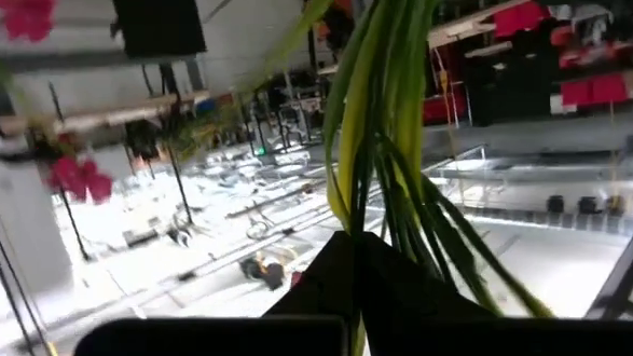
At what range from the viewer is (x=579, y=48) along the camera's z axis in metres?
1.701

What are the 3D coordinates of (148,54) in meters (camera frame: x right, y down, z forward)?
(-1.080, -0.792, 2.257)

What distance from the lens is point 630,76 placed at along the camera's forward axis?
162.8 centimetres

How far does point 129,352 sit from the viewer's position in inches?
1.39

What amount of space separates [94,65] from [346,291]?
2.617 meters

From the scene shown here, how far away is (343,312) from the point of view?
2.36 inches

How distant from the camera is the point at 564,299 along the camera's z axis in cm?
297.4

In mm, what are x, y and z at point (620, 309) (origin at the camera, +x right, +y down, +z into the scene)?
(1589, 685, 1796)

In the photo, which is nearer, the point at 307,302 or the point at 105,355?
the point at 105,355

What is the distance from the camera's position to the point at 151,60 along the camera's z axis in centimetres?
230.2

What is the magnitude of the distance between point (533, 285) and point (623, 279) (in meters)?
1.346

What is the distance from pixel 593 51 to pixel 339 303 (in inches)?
85.73

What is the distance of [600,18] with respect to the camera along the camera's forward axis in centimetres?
159.5

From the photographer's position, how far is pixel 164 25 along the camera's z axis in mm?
2314

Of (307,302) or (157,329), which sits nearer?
(157,329)

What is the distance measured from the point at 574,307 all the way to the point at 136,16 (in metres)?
3.948

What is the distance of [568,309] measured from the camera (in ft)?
9.434

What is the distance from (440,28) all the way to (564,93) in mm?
858

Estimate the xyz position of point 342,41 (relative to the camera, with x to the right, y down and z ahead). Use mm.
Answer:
(234, -1233, 3188)

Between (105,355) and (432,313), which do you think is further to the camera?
(432,313)
